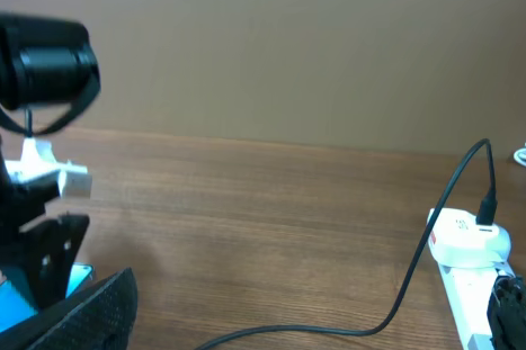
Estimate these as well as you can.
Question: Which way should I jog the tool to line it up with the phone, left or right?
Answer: left

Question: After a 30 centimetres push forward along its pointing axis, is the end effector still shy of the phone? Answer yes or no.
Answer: No

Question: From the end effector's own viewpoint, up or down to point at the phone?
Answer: down

